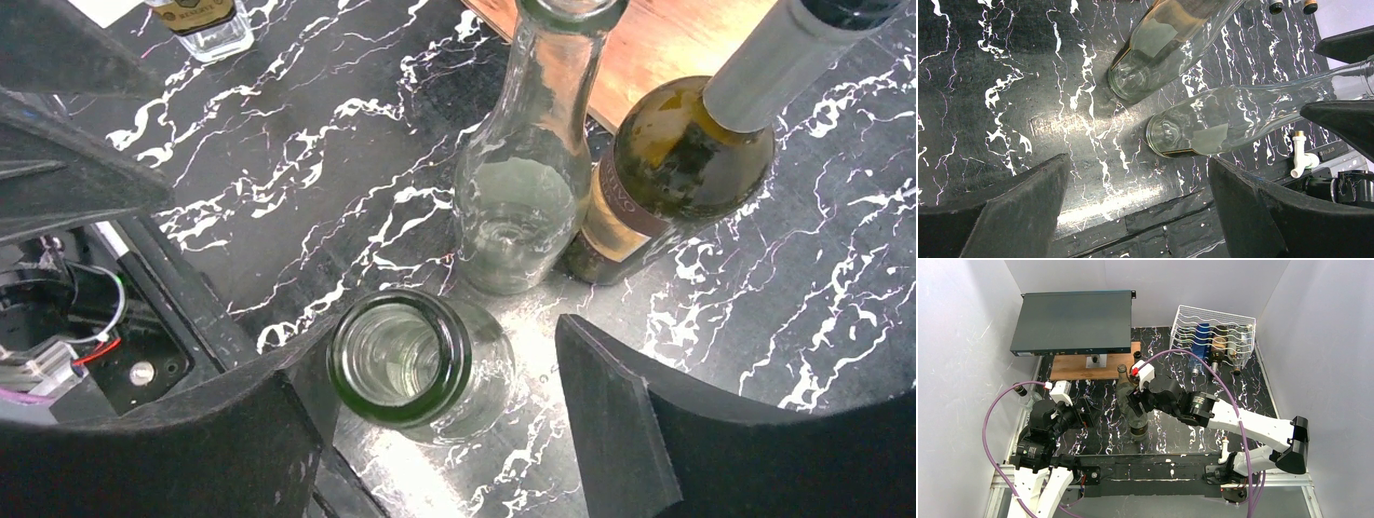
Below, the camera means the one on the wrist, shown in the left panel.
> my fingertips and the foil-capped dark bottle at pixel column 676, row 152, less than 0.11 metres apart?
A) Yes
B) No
B
